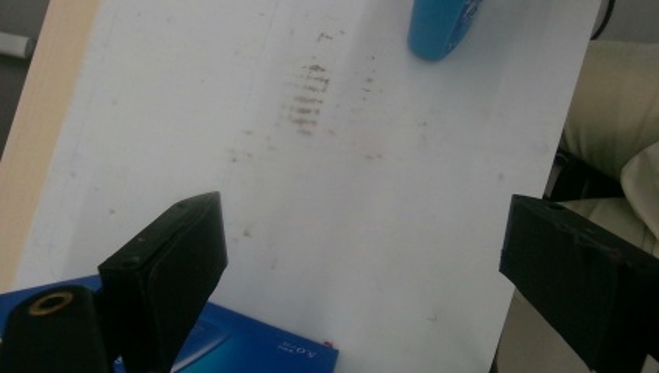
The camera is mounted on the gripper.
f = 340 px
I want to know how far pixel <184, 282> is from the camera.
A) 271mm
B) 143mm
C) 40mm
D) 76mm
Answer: D) 76mm
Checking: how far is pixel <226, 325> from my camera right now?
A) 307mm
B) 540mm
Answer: A) 307mm
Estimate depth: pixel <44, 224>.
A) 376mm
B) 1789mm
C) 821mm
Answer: A) 376mm
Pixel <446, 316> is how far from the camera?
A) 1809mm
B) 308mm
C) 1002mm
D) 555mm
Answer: B) 308mm
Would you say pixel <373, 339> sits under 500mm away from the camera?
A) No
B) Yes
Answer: B) Yes
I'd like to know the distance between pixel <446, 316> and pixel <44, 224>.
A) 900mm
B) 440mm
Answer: B) 440mm
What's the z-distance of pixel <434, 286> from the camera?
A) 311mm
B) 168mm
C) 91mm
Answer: A) 311mm
